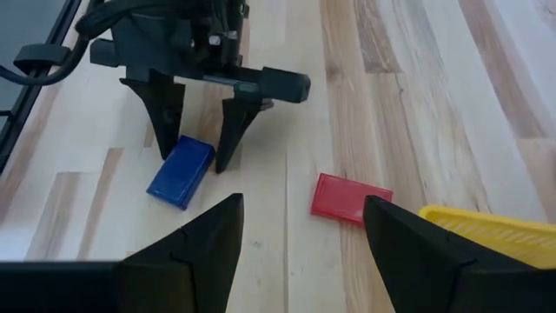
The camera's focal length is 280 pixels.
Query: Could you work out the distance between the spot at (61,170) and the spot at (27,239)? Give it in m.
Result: 0.065 meters
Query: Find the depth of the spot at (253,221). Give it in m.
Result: 0.244 meters
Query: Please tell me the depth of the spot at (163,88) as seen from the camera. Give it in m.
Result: 0.247 meters
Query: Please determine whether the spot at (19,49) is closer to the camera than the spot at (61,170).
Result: no
